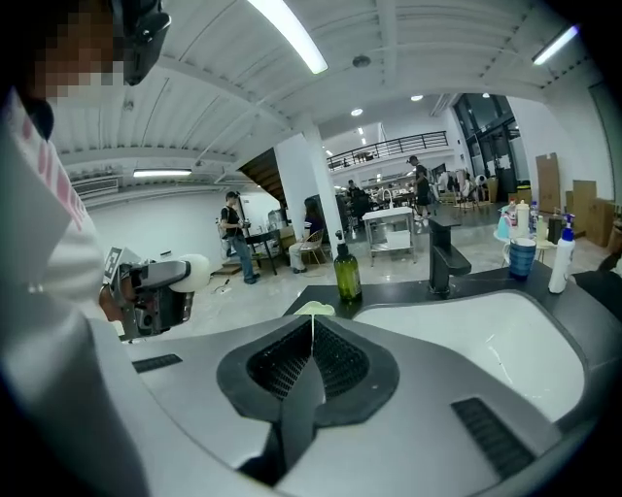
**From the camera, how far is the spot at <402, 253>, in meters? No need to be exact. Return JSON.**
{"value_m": 2.33}

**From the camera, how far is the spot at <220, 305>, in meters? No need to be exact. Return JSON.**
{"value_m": 2.05}

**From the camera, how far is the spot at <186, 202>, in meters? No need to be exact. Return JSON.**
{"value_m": 3.36}

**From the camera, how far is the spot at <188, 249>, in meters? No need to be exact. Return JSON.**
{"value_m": 3.33}

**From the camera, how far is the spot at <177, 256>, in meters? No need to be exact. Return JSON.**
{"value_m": 3.04}

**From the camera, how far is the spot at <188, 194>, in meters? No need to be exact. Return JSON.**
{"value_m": 3.41}

